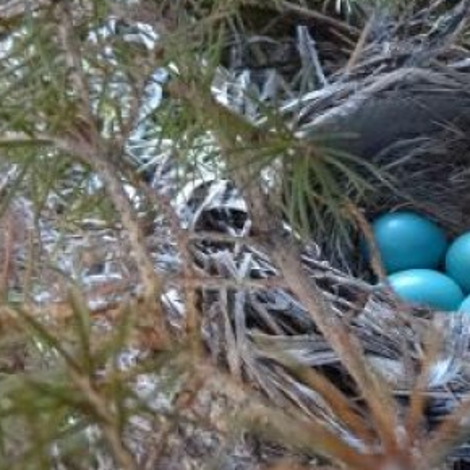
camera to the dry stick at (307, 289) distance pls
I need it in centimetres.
57.9cm

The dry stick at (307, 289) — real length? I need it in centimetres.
12.0cm

